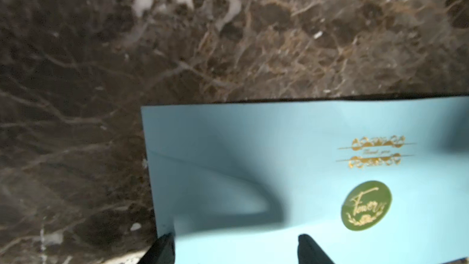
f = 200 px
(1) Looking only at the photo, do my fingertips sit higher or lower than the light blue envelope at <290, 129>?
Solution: In the photo, the fingertips appear lower than the light blue envelope at <290, 129>.
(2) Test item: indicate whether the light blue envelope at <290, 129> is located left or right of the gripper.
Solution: The light blue envelope at <290, 129>? right.
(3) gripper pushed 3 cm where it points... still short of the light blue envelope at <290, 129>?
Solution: Nope.
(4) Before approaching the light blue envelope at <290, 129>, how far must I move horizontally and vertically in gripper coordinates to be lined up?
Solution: Go 2.7 cm right and 4.8 cm up.
